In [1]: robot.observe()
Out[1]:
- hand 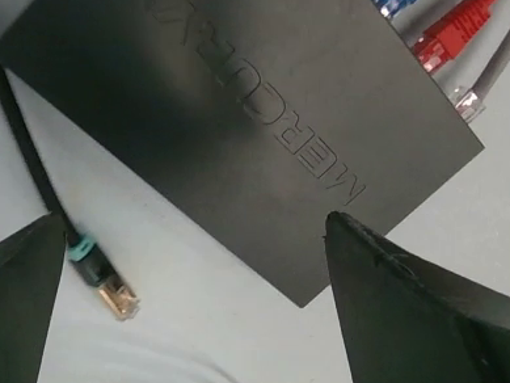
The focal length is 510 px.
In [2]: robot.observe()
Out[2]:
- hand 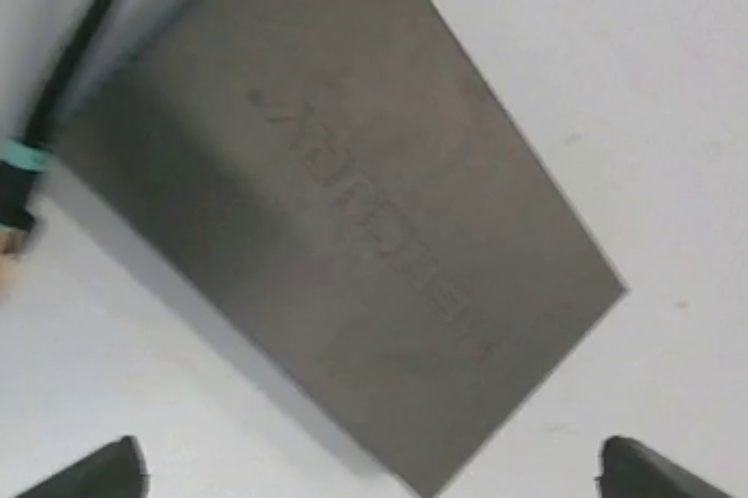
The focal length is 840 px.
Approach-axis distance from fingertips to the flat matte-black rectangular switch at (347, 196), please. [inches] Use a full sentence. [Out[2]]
The fingertips would draw level with the flat matte-black rectangular switch at (347, 196) after a forward move of 4.0 inches.
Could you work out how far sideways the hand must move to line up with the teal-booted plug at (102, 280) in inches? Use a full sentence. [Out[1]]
The left/right displacement of the teal-booted plug at (102, 280) relative to the tool tip is 1.6 inches left.
